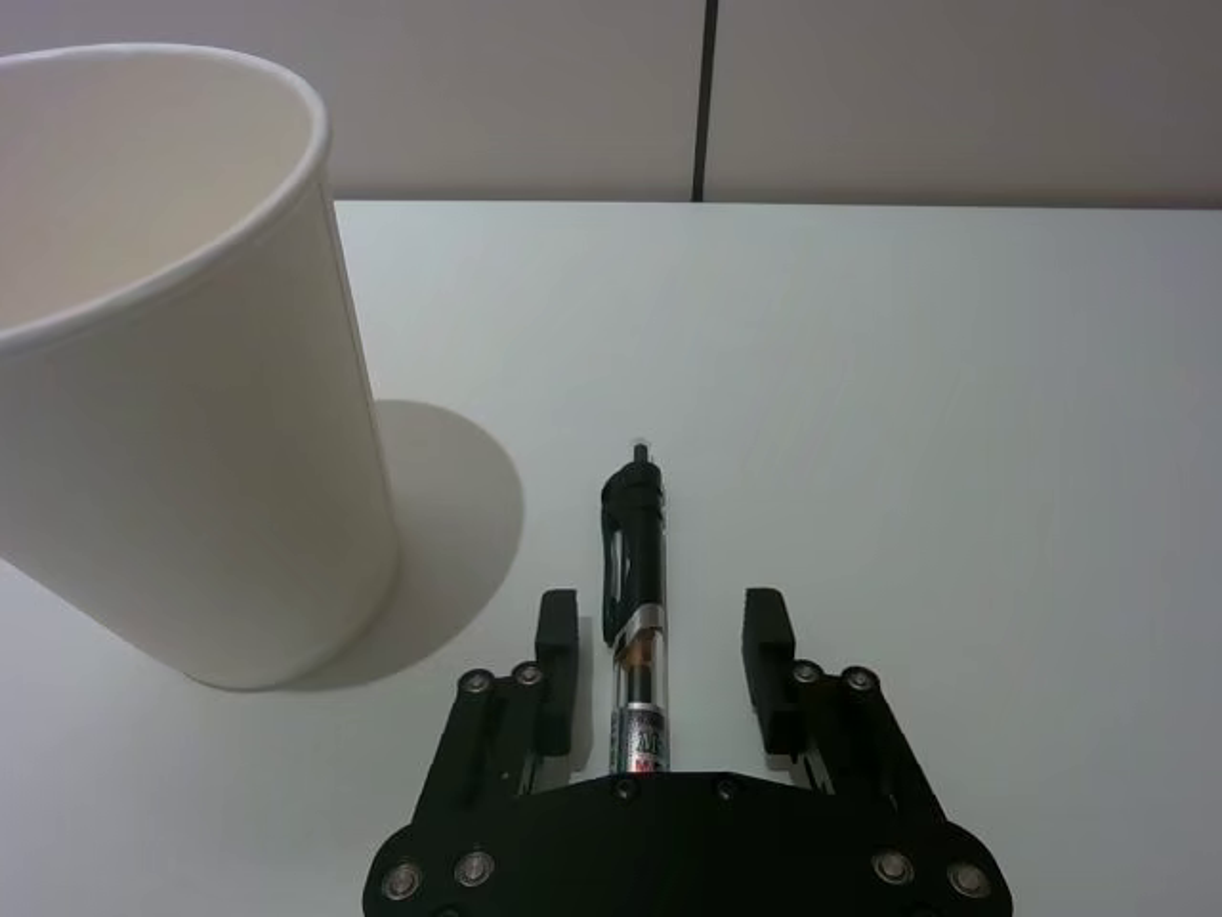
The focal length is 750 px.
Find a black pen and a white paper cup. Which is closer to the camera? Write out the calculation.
Black pen: at (634, 545), depth ≈ 18.6 cm
White paper cup: at (174, 365), depth ≈ 9.8 cm
Depths: 9.8 < 18.6
Closer: white paper cup
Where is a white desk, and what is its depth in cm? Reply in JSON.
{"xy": [955, 383], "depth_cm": 23.9}
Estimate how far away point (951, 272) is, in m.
0.276
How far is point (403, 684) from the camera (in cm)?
17.5
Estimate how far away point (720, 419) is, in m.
0.229
